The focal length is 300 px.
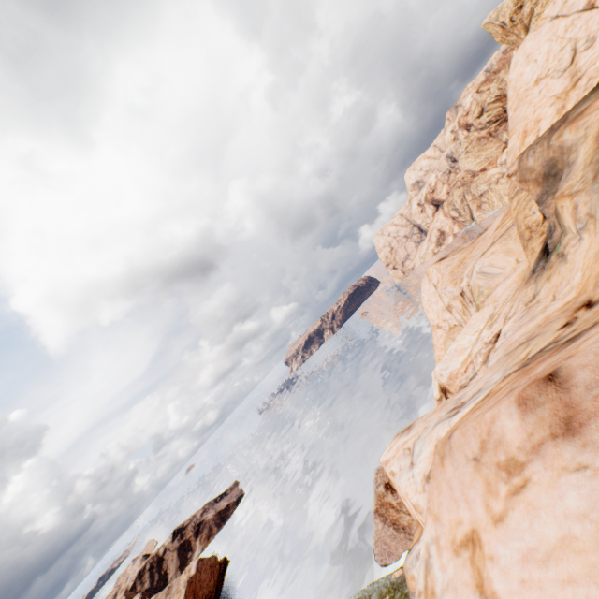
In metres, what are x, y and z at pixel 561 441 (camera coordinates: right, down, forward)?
(2.57, 1.39, 2.94)

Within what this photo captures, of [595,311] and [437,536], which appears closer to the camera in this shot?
[437,536]

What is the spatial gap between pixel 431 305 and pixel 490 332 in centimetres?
2010

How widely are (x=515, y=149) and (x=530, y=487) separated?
23209 millimetres

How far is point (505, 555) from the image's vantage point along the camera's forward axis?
2.94 m

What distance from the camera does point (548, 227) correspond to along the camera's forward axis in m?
13.4

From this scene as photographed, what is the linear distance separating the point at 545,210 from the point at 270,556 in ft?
222

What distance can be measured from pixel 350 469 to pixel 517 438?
198 feet

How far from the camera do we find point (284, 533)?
5725 cm

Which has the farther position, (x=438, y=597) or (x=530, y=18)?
(x=530, y=18)

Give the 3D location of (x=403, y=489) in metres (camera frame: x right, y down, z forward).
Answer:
(3.24, 5.88, 9.29)

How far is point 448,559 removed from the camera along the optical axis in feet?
12.2

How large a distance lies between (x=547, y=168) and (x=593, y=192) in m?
4.59

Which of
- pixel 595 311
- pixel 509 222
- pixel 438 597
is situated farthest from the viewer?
pixel 509 222

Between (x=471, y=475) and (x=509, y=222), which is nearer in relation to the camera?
(x=471, y=475)

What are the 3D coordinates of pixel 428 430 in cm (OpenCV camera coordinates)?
(396, 404, 921)

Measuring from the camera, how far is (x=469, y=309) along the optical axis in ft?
75.3

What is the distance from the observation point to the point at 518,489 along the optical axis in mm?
3164

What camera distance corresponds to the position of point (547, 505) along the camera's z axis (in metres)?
2.76

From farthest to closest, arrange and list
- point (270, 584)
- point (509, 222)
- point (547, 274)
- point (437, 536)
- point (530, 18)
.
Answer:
1. point (530, 18)
2. point (270, 584)
3. point (509, 222)
4. point (547, 274)
5. point (437, 536)

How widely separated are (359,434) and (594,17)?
6430 cm

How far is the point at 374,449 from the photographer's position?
177 ft

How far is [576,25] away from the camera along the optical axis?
17.4 m
